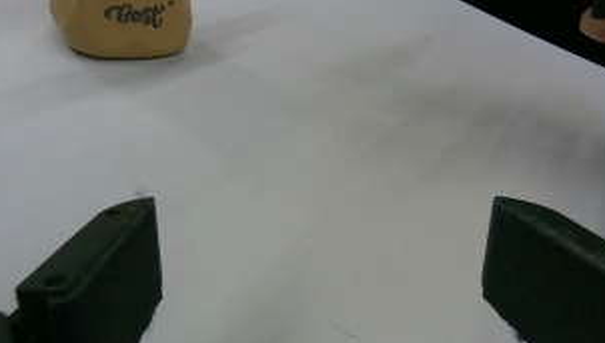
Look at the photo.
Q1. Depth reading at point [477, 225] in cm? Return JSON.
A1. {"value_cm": 24.6}

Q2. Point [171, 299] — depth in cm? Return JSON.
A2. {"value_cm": 16.5}

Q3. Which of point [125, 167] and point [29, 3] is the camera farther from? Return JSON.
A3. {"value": "point [29, 3]"}

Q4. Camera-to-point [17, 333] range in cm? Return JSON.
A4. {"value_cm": 6.3}

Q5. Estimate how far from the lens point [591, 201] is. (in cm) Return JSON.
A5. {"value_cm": 29.4}

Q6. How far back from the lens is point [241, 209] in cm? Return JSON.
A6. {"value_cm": 20.9}

